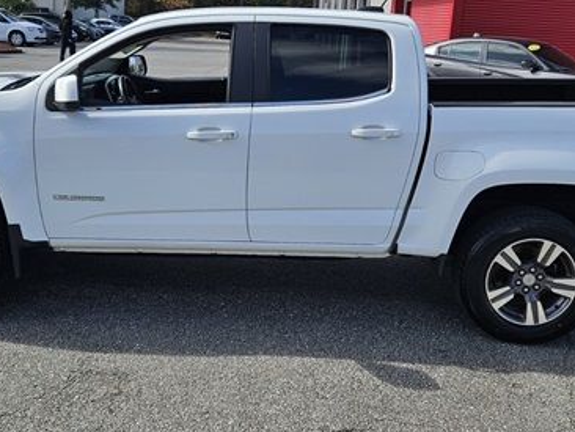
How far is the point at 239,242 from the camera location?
13.9 feet

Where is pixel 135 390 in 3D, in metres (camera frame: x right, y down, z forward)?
(-0.74, 0.85, 3.61)

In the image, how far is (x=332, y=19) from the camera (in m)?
4.18

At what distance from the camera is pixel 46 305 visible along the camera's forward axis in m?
4.54

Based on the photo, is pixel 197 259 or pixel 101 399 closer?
pixel 101 399

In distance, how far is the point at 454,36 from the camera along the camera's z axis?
63.3ft

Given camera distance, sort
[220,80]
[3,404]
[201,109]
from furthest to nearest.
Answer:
[220,80] > [201,109] > [3,404]

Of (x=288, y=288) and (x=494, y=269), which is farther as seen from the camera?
(x=288, y=288)

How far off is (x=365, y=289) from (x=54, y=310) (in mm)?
2057

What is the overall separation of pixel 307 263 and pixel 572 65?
10.5 metres

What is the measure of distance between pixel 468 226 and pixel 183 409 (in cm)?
199

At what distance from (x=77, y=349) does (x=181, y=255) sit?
779mm

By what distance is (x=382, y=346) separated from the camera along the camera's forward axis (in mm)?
4226

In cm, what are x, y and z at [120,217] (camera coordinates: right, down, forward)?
(-96, 1, 416)

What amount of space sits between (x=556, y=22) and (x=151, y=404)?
61.3 ft

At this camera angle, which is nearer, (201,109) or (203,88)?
(201,109)

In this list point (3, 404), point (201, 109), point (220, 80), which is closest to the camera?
point (3, 404)

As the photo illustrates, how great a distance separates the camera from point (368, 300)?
16.0ft

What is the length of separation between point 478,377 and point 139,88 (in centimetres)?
288

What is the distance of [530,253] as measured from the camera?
4.24 meters

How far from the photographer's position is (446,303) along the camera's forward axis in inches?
194

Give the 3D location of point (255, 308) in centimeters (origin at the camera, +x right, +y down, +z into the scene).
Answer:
(-21, 58, 464)

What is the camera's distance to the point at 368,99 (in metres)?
4.07
